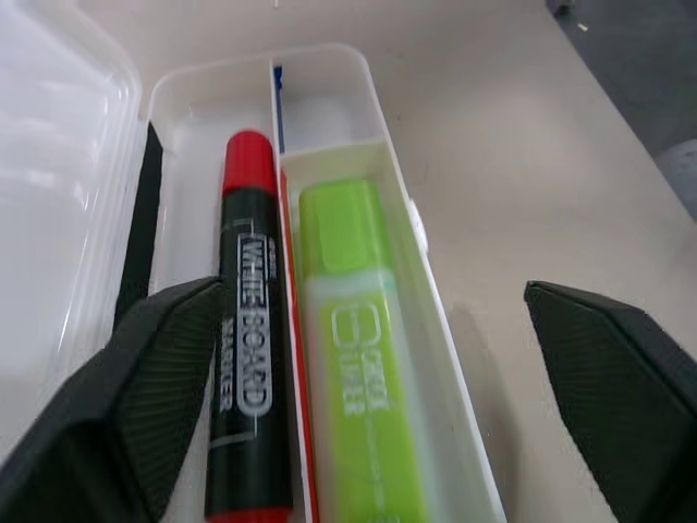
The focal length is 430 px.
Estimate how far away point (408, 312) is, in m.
0.12
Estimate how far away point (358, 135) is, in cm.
16.2
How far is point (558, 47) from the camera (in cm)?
18.9
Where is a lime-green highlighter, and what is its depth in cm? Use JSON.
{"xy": [368, 478], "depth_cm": 9.1}
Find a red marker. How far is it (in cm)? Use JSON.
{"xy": [247, 487], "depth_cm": 9.1}
